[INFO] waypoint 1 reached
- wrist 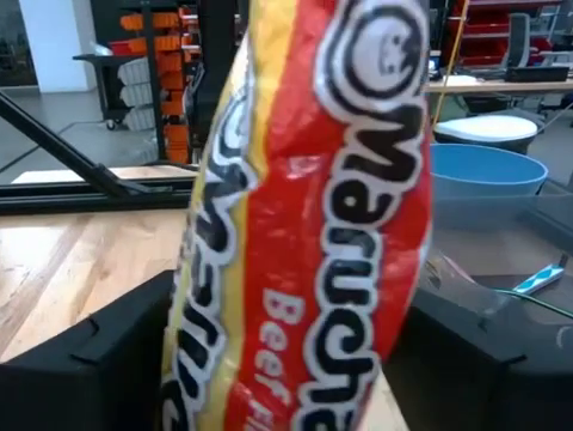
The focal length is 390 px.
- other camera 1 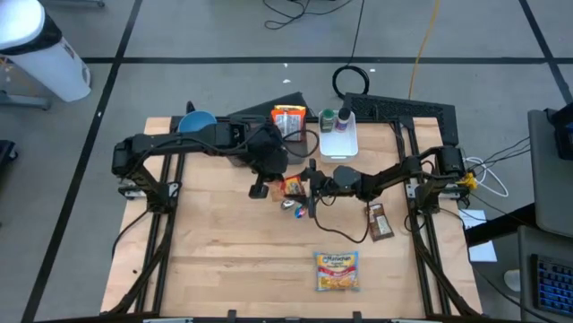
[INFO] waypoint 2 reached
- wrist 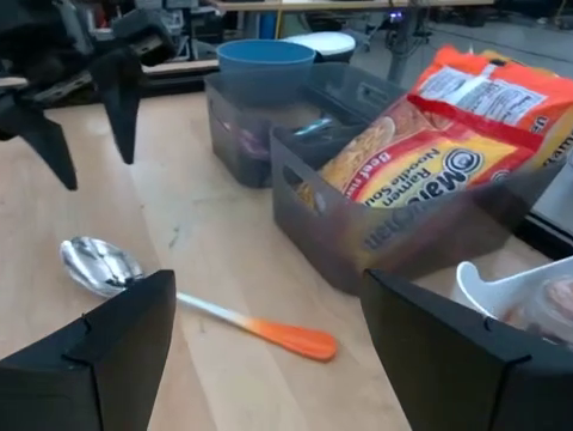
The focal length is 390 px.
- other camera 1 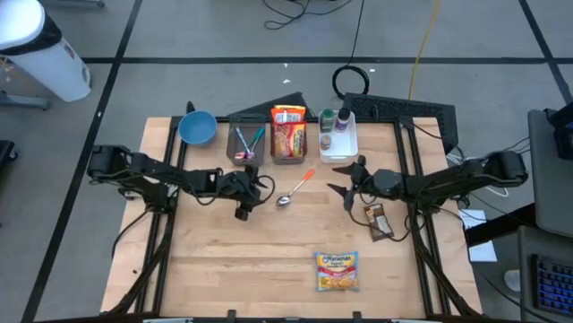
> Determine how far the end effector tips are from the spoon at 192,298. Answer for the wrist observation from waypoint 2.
17cm
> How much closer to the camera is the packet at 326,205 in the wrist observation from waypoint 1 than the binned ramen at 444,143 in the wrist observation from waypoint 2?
22cm
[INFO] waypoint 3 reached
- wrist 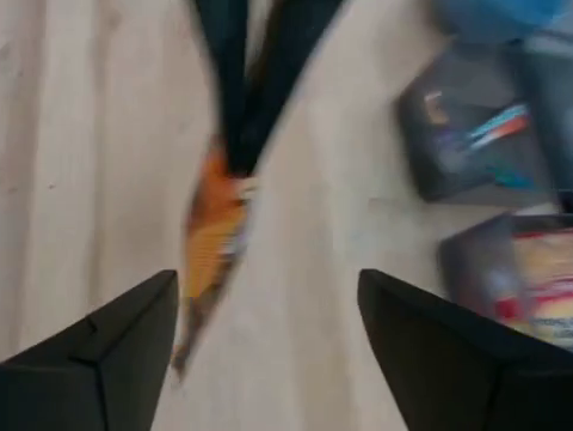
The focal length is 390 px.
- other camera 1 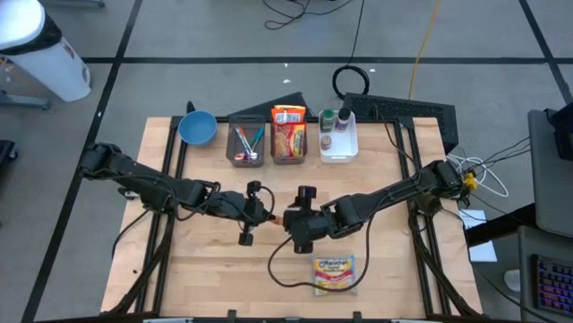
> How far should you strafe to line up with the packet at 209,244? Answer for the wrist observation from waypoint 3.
left by 2cm
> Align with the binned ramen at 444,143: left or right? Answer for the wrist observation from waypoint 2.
right
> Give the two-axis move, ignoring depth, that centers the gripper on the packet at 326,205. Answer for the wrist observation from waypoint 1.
right by 0cm, up by 4cm
